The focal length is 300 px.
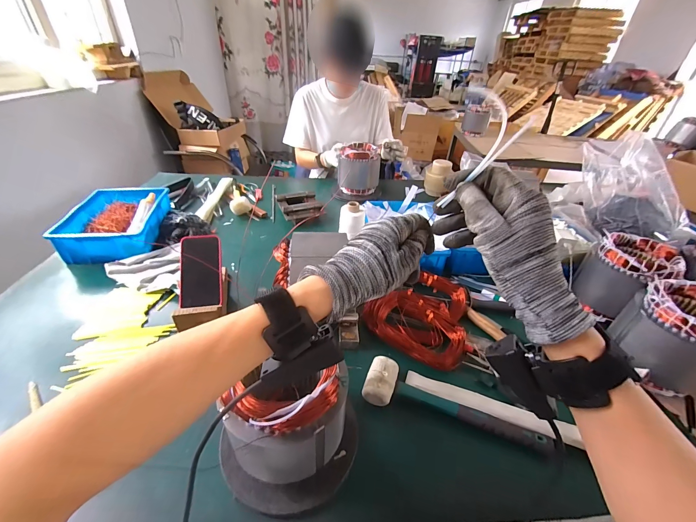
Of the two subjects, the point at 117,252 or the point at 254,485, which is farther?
the point at 117,252

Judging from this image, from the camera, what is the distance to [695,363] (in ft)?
1.610

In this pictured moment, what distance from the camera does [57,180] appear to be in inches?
56.17

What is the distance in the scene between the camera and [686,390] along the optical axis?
52.8 centimetres

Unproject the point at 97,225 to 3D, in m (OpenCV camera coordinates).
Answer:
(-0.649, -0.092, 0.783)

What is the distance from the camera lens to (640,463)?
0.666ft

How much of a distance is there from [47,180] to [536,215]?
1.941 metres

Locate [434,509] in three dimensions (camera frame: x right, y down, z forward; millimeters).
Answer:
(122, 351, 426)

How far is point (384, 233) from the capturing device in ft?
0.863

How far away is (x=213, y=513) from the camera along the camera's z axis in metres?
0.380

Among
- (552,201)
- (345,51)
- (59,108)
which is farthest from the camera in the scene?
(59,108)

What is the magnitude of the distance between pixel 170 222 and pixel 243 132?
138.7 cm

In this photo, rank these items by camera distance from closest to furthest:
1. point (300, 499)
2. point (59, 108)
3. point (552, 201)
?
1. point (300, 499)
2. point (552, 201)
3. point (59, 108)

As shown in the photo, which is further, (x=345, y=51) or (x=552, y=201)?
(x=345, y=51)

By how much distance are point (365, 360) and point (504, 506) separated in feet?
0.914

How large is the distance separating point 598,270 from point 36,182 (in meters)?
2.084

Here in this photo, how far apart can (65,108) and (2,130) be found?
252 mm

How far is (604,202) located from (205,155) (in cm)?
188.7

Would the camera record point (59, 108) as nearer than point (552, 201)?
No

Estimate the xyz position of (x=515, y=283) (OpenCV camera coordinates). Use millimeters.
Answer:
(129, 17, 233)

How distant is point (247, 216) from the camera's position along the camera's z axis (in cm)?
100.1

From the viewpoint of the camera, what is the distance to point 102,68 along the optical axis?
1.433 meters

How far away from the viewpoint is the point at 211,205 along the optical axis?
3.261 feet
